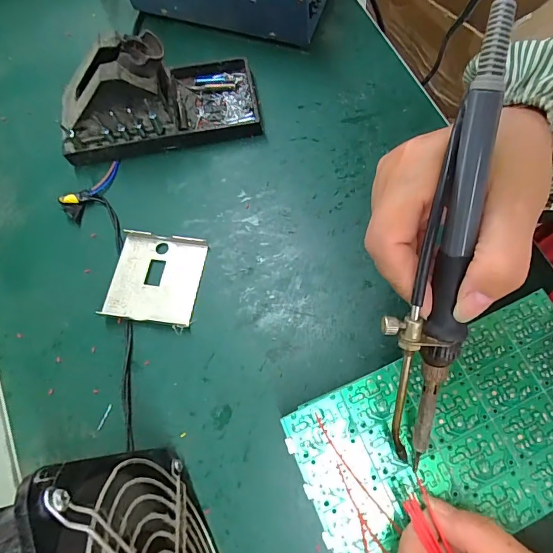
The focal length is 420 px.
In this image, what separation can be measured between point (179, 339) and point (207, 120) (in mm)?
195

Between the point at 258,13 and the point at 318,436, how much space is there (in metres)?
0.37

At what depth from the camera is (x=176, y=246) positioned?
34.3cm

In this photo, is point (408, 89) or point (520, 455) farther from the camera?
point (408, 89)

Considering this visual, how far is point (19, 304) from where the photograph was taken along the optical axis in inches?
13.58

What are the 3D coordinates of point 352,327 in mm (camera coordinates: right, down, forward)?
(58, 38, 306)

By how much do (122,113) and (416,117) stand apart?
0.25m

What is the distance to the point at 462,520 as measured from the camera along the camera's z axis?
0.19 metres

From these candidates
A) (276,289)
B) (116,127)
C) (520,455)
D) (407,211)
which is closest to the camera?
(407,211)

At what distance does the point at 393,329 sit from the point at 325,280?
0.473 ft

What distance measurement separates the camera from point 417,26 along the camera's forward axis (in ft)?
2.31

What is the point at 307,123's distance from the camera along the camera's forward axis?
371mm

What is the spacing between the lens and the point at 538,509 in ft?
0.68

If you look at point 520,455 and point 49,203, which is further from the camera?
point 49,203

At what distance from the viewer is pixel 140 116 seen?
1.164 feet

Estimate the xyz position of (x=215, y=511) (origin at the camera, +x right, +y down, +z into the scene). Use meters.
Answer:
(-0.037, 0.150, 0.279)

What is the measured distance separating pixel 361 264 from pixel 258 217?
9.3 centimetres

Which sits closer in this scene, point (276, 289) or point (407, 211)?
point (407, 211)

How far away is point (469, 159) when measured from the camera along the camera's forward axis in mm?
158

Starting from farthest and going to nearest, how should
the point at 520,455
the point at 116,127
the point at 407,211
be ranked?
the point at 116,127 → the point at 520,455 → the point at 407,211

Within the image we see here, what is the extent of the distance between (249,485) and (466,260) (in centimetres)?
20.7

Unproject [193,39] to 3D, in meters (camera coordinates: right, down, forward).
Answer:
(-0.082, -0.245, 0.440)

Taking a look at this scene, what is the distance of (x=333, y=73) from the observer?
1.277 feet
